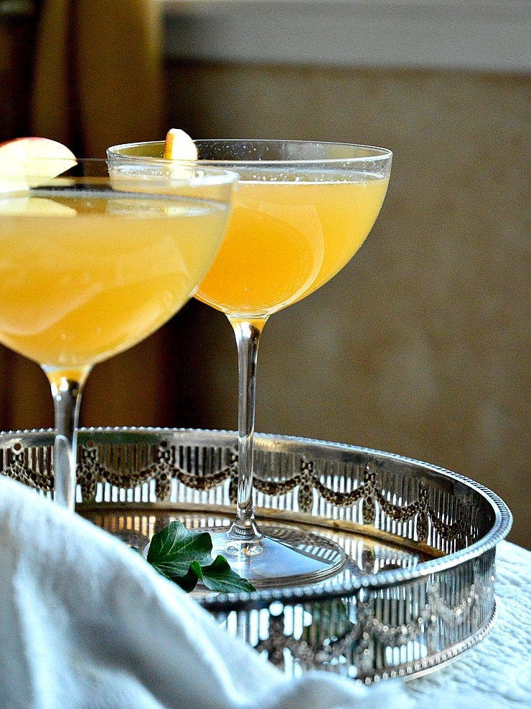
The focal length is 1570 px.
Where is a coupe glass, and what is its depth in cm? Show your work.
Position in the image: (273, 276)
Edges: (262, 584), (290, 143)
Apparent span = sqrt((290 - 262)^2 + (584 - 143)^2) = 442 px
Real span ≈ 16.8 cm
Depth = focal length * real span / apparent span = 1570 * 16.8 / 442 = 59.7 cm
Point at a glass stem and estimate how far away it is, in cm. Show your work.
Position in the image: (246, 426)
Edges: (244, 540), (250, 320)
Apparent span = sqrt((250 - 244)^2 + (540 - 320)^2) = 220 px
Real span ≈ 8.8 cm
Depth = focal length * real span / apparent span = 1570 * 8.8 / 220 = 62.8 cm
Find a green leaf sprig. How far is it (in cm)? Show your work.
Position in the image: (191, 560)
Edges: (153, 538), (255, 590)
Apparent span = sqrt((255 - 153)^2 + (590 - 538)^2) = 114 px
Real span ≈ 3.9 cm
Depth = focal length * real span / apparent span = 1570 * 3.9 / 114 = 53.7 cm
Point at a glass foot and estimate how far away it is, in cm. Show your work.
Position in the image: (280, 557)
Edges: (212, 550), (344, 561)
Apparent span = sqrt((344 - 212)^2 + (561 - 550)^2) = 132 px
Real span ≈ 5.1 cm
Depth = focal length * real span / apparent span = 1570 * 5.1 / 132 = 60.7 cm
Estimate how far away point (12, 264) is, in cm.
48.0
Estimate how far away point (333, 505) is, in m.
0.653
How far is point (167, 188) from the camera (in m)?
0.491
